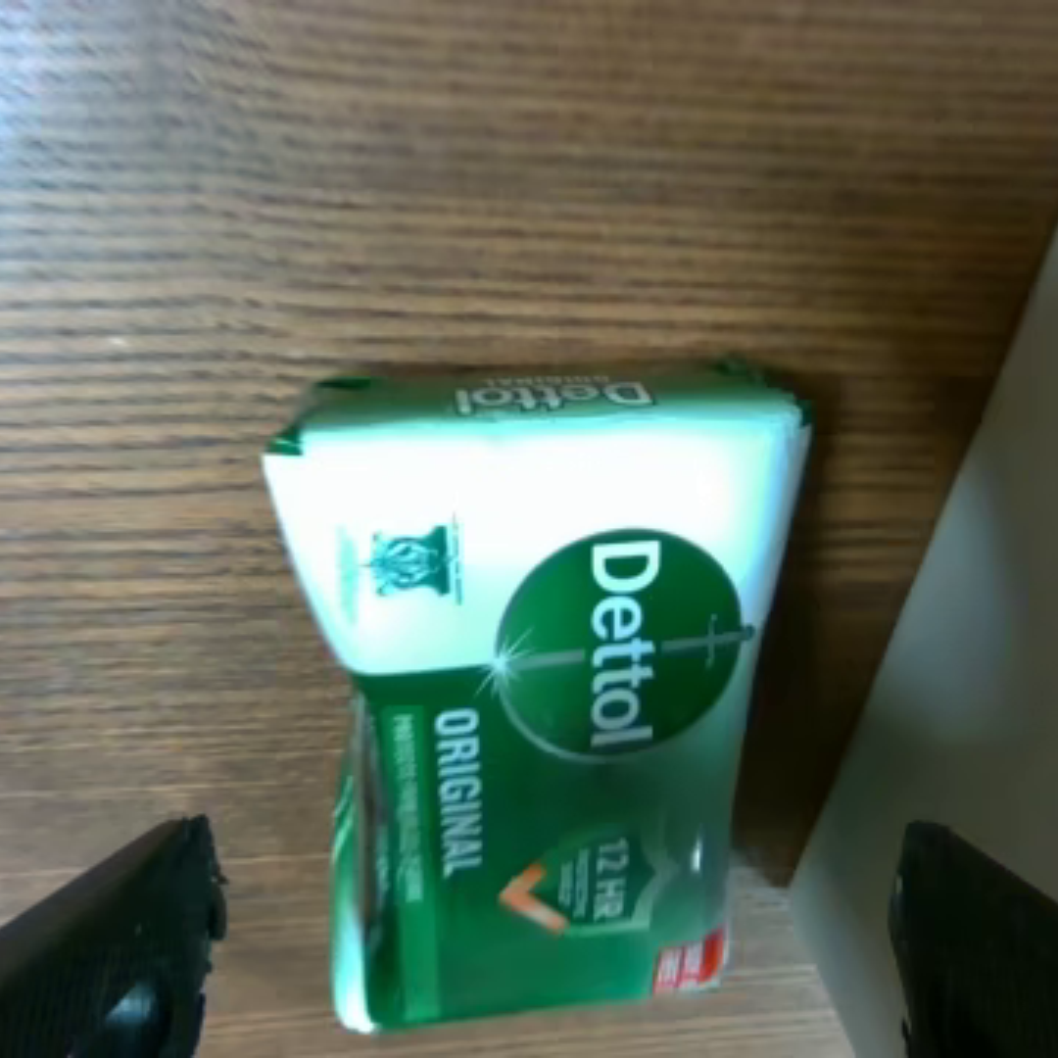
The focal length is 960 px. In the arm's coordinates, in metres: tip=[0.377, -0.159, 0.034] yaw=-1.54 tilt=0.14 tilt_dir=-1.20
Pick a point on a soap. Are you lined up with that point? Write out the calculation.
Soap: pixel (545, 692)
Going straight down, the gripper lands at: (535, 778)
Error right in the image ≈ 0.000 m
Error up in the image ≈ 0.011 m
Image right, in the arm's axes = (cos(yaw), sin(yaw)) = (cos(-1.54), sin(-1.54)) = (0.031, -1.000)
Image up, in the arm's axes = (-sin(yaw), cos(yaw)) = (1.000, 0.031)
Move = error right * image right + error up * image up = 0.000 * (0.031, -1.000) + 0.011 * (1.000, 0.031) = (0.011, 0.000) m
Goal = tip + move = (0.377, -0.159) + (0.011, 0.000) = (0.388, -0.159) m
Length of the move = sqrt(0.011^2 + 0.000^2) = 0.011 m
Lined up (within 0.02 m)? 0.011 < 0.02, so yes
